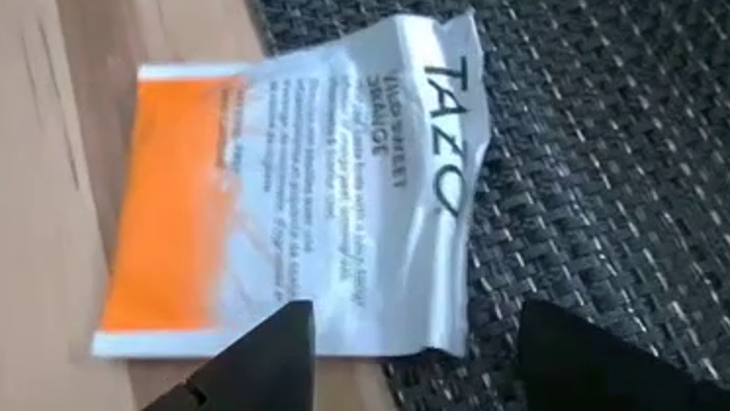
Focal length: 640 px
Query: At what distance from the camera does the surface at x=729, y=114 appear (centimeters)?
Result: It's about 12.2 centimeters away.
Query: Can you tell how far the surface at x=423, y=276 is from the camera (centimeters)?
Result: 11.5 centimeters from the camera.
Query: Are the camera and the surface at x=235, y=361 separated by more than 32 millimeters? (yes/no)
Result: yes
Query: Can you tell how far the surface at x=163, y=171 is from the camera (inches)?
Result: Looks like 5.1 inches.
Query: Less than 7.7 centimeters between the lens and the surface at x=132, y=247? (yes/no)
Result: no
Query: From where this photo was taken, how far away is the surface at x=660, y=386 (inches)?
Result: Looks like 2.8 inches.
